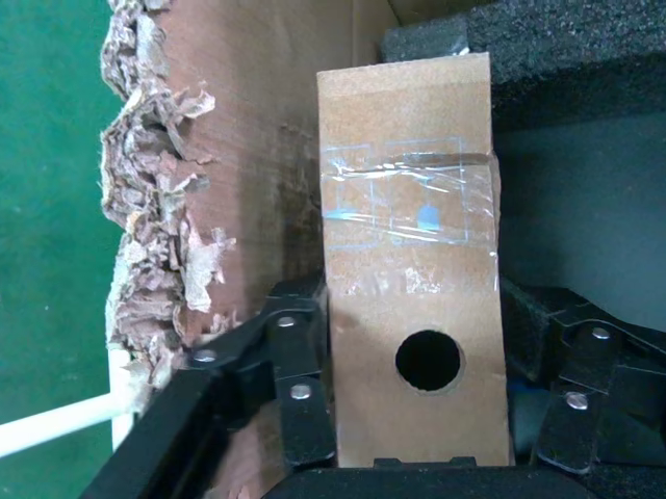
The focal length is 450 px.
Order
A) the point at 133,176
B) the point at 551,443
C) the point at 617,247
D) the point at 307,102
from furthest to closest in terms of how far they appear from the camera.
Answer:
the point at 617,247
the point at 307,102
the point at 133,176
the point at 551,443

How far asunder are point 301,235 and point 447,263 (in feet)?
0.24

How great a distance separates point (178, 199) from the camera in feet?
0.43

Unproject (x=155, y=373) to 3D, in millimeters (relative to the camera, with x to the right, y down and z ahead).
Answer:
(-47, 33, 123)

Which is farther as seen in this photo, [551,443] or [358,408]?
[358,408]

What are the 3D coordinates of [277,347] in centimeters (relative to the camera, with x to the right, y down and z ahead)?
(-1.3, 2.4, 11.3)

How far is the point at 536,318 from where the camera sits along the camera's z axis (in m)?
0.12

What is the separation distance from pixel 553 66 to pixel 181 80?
17.9 centimetres

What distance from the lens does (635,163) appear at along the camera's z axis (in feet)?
0.93

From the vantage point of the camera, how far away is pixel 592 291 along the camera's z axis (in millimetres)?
298

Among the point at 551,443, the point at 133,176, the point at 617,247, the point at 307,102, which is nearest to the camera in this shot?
the point at 551,443

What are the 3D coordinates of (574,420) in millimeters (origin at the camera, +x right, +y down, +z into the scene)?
(46, 33, 82)

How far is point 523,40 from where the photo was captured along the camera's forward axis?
22.1cm

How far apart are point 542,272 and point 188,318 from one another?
26.0cm

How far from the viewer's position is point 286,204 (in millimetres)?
182

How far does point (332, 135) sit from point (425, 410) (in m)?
0.09

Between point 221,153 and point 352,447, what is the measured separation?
101mm

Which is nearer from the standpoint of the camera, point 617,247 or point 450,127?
point 450,127

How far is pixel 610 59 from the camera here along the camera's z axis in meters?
0.21

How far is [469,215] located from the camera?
132 mm

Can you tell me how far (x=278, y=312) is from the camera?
128 millimetres

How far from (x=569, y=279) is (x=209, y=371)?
0.904 ft

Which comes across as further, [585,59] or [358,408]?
[585,59]
